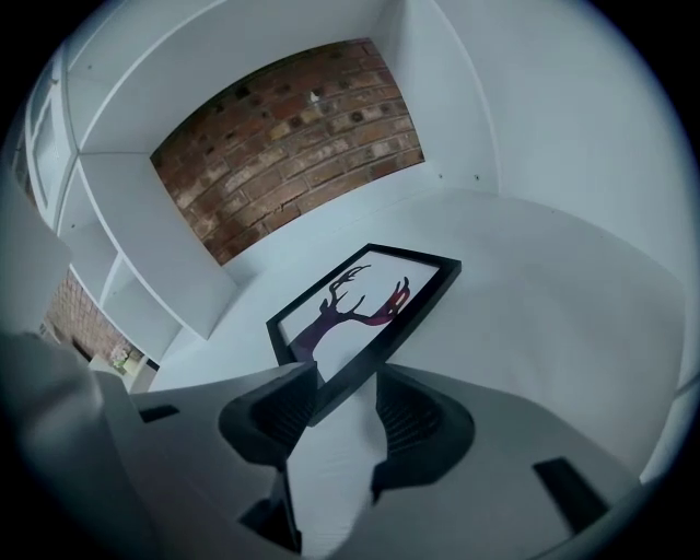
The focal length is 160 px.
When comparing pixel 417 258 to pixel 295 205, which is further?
pixel 295 205

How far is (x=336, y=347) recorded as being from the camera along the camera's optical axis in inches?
5.77

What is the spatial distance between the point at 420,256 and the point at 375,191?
303mm

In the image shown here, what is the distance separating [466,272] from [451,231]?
0.329 ft

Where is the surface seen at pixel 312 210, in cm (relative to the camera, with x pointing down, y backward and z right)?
(-19.1, -41.2, -9.0)

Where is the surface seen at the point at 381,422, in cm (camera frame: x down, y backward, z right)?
(9.6, -9.2, 2.4)

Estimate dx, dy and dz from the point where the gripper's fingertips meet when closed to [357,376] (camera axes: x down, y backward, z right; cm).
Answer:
(2.1, -1.4, 1.5)

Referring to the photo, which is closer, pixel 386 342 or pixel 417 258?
pixel 386 342

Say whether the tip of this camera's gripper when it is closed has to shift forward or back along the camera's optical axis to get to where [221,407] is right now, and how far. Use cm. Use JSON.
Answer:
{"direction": "back", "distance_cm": 6.6}

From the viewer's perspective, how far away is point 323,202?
1.605ft

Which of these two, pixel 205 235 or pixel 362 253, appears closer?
pixel 362 253

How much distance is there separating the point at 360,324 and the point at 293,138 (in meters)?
0.532

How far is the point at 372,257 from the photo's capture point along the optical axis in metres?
0.243

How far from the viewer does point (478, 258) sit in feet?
0.532

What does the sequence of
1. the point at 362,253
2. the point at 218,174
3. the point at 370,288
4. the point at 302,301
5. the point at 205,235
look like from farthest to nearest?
1. the point at 205,235
2. the point at 218,174
3. the point at 362,253
4. the point at 302,301
5. the point at 370,288

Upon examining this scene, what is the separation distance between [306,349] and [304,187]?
0.478m

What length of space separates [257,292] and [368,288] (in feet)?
0.895

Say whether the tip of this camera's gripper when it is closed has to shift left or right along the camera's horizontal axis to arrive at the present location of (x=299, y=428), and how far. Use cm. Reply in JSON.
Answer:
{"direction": "left", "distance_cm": 1.9}

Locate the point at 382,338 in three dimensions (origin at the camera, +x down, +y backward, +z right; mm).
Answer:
(48, -135, 31)

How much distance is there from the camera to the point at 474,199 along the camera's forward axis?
0.888ft

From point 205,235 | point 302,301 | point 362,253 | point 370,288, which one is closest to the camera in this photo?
point 370,288

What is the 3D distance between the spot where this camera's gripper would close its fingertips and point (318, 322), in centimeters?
5.9

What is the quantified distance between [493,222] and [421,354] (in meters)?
0.235

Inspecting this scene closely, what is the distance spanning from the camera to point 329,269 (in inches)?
11.13

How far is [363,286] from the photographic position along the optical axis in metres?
0.201

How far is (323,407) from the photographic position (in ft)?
0.358

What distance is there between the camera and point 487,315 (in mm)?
114
